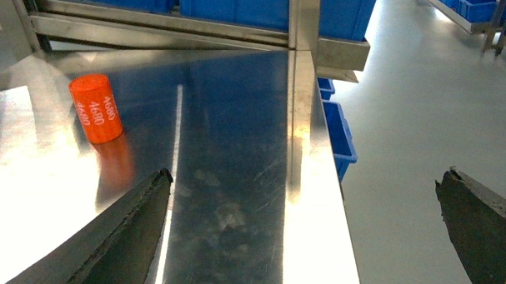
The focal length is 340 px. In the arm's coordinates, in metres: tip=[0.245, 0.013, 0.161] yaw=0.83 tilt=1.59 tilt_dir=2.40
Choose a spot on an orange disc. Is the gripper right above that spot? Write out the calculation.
Orange disc: pixel (92, 92)
Where the gripper would land: below the image
Error right in the image ~ -0.236 m
Error up in the image ~ 0.286 m
Image right, in the arm's axes = (cos(yaw), sin(yaw)) = (cos(0.83), sin(0.83)) = (0.675, 0.738)
Image up, in the arm's axes = (-sin(yaw), cos(yaw)) = (-0.738, 0.675)
Move = error right * image right + error up * image up = -0.236 * (0.675, 0.738) + 0.286 * (-0.738, 0.675) = (-0.370, 0.019) m
Goal = tip + move = (0.245, 0.013) + (-0.370, 0.019) = (-0.125, 0.032) m
Distance to move = sqrt((-0.370)**2 + 0.019**2) = 0.370 m
Lined up (within 0.02 m)? 0.370 >= 0.02, so no
